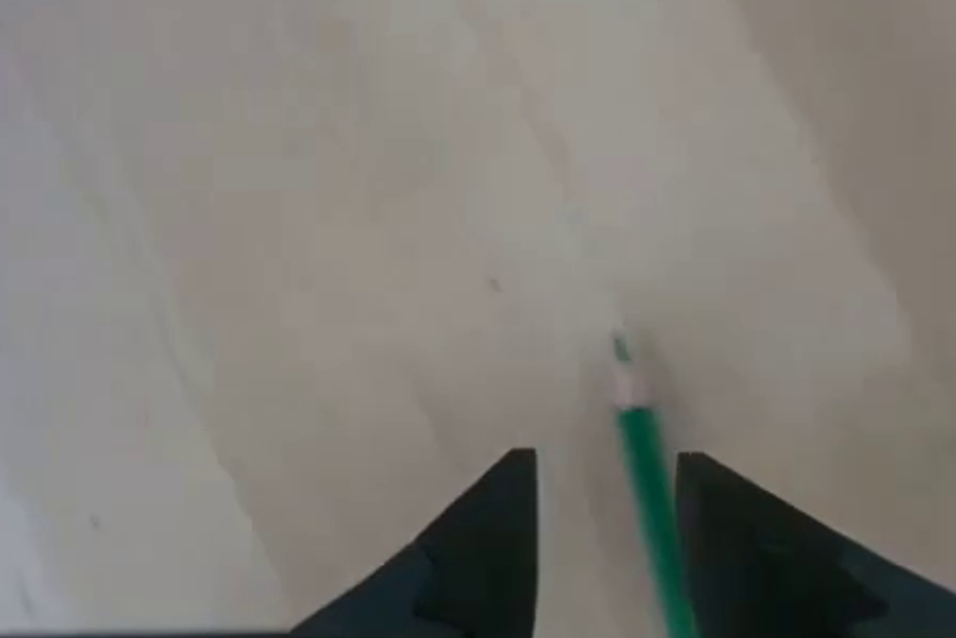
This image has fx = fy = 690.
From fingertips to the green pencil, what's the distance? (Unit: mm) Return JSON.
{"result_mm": 31}

